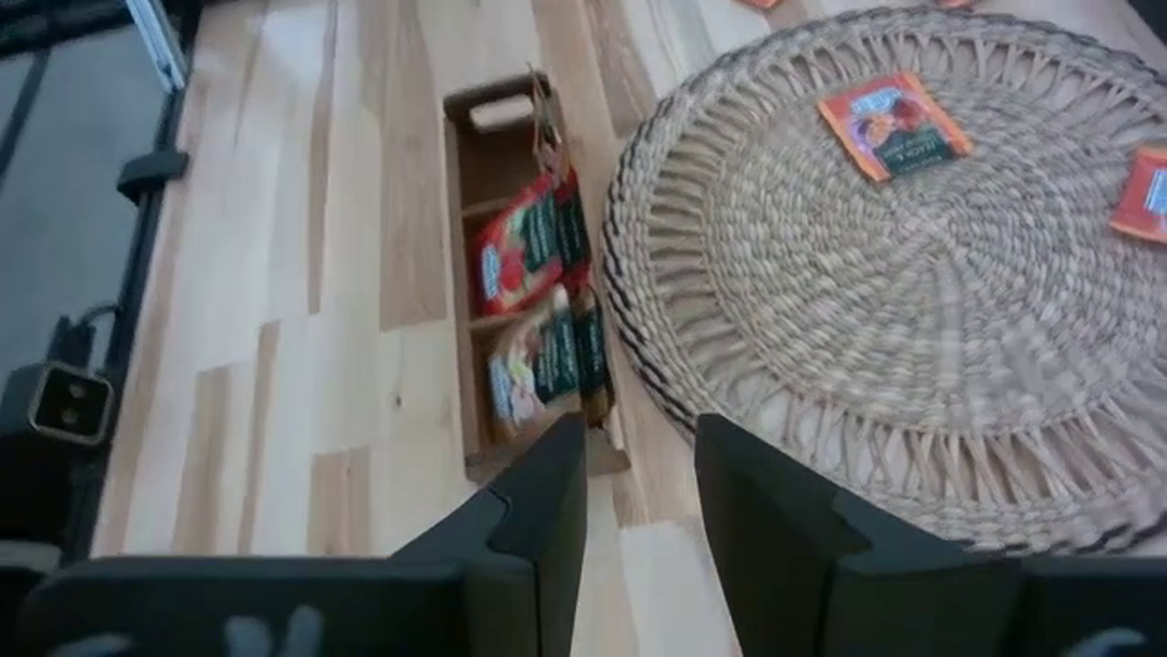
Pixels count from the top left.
[request] What's the minimum gripper opening that fits around the orange tea sachet at 888,121? Tell me briefly.
[reply] 6.7 cm, roughly.
[request] what depth is the orange tea sachet at 888,121 at
Tell me briefly.
[reply] Around 38.2 cm.
